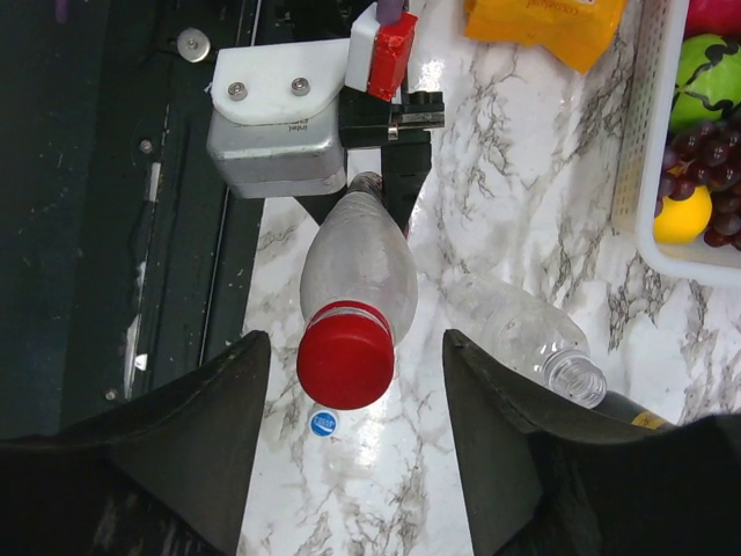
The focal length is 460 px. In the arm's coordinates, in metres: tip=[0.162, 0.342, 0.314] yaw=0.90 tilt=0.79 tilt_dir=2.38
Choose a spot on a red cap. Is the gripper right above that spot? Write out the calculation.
Red cap: pixel (345, 348)
Where the gripper would land: (355, 340)
Error right in the picture ≈ -0.003 m
Error up in the picture ≈ -0.001 m
Picture right, in the arm's axes = (cos(yaw), sin(yaw)) = (cos(0.90), sin(0.90)) = (0.622, 0.783)
Picture up, in the arm's axes = (-sin(yaw), cos(yaw)) = (-0.783, 0.622)
Move = error right × picture right + error up × picture up = -0.003 × (0.622, 0.783) + (-0.001) × (-0.783, 0.622) = (-0.001, -0.003) m
New position = tip + move = (0.162, 0.342) + (-0.001, -0.003) = (0.161, 0.339) m
Distance to move = √((-0.001)² + (-0.003)²) = 0.003 m
Lined up (within 0.02 m)? 0.003 < 0.02, so yes
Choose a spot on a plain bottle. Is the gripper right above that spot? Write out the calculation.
Plain bottle: pixel (359, 278)
Where the gripper would land: (355, 340)
Error right in the picture ≈ 0.004 m
Error up in the picture ≈ 0.017 m
Picture right, in the arm's axes = (cos(yaw), sin(yaw)) = (cos(0.90), sin(0.90)) = (0.622, 0.783)
Picture up, in the arm's axes = (-sin(yaw), cos(yaw)) = (-0.783, 0.622)
Move = error right × picture right + error up × picture up = 0.004 × (0.622, 0.783) + 0.017 × (-0.783, 0.622) = (-0.011, 0.014) m
New position = tip + move = (0.162, 0.342) + (-0.011, 0.014) = (0.151, 0.356) m
Distance to move = √((-0.011)² + 0.014²) = 0.018 m
Lined up (within 0.02 m)? 0.018 < 0.02, so yes
